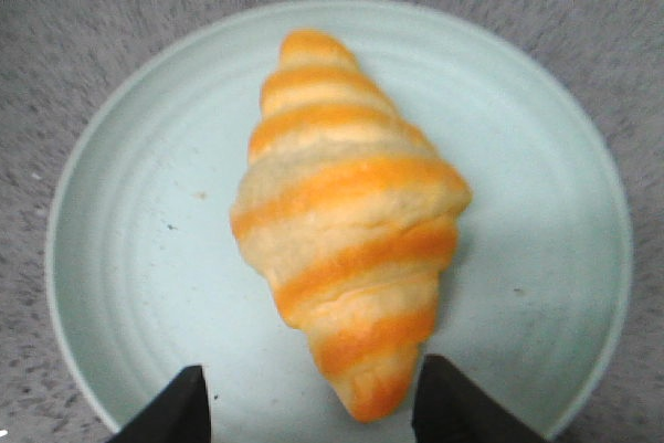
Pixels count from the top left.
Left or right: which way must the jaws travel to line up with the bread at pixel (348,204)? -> Right.
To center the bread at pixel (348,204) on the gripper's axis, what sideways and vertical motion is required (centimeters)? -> 1.1 centimeters to the right, 2.5 centimeters up.
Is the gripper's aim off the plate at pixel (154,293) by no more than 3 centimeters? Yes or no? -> No.
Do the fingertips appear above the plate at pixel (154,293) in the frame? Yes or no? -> No.
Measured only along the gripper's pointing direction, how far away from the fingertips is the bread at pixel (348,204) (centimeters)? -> 6.7 centimeters.
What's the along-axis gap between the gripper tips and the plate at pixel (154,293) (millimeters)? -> 94 millimeters.
